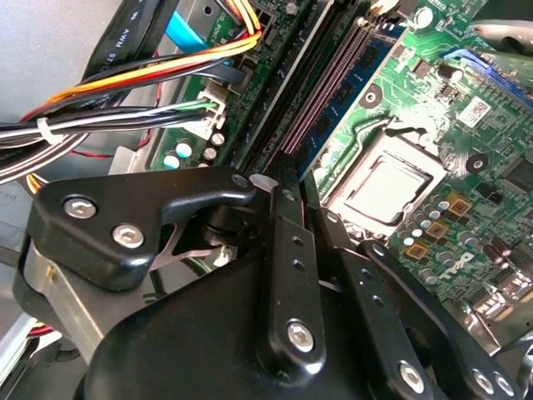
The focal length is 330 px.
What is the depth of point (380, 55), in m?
0.133
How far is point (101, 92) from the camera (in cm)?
10.8
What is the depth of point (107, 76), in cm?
10.4
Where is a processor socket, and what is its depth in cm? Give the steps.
Pixel: (389, 182)
Endpoints: (353, 223), (418, 148)
Span in the image = √((418 - 353)² + (223 - 148)²) = 99 px
Real span ≈ 5.4 cm
Depth = focal length · real span / span in the image = 330 · 5.4 / 99 = 18.0 cm
